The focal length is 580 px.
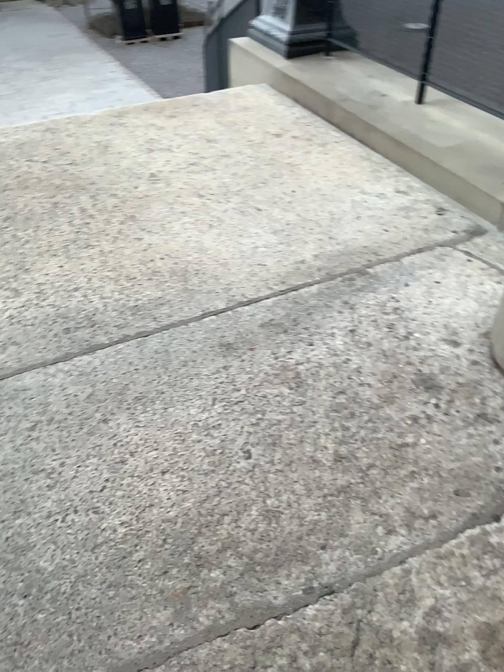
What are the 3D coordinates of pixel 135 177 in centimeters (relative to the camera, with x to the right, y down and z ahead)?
(-64, -87, 316)

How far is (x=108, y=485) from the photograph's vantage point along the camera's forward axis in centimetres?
163

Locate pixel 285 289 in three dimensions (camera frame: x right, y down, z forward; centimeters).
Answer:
(13, -19, 233)

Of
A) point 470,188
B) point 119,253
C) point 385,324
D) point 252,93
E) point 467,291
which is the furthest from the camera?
point 252,93

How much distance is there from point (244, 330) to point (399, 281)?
703 mm

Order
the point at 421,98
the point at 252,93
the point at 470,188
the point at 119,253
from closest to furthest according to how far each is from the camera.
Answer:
the point at 119,253 < the point at 470,188 < the point at 421,98 < the point at 252,93

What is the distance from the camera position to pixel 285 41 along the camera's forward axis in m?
4.22

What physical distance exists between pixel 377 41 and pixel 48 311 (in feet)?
9.45

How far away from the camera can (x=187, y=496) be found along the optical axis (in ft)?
5.24

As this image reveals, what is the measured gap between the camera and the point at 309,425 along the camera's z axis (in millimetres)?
1792

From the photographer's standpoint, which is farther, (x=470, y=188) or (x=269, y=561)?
(x=470, y=188)

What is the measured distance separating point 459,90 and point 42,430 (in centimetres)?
279

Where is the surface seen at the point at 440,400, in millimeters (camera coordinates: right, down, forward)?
(608, 209, 1857)

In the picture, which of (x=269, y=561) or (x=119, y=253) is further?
(x=119, y=253)

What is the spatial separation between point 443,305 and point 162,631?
5.04ft

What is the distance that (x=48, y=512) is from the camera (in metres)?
1.56

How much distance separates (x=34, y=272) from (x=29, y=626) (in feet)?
4.98

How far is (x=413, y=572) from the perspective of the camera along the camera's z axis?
1.42m

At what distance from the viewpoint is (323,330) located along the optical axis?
2.14 metres

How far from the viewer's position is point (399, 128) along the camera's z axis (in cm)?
322

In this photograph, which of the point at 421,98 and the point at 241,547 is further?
the point at 421,98

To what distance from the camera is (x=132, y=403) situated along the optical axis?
186 centimetres

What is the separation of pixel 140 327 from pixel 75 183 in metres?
1.36
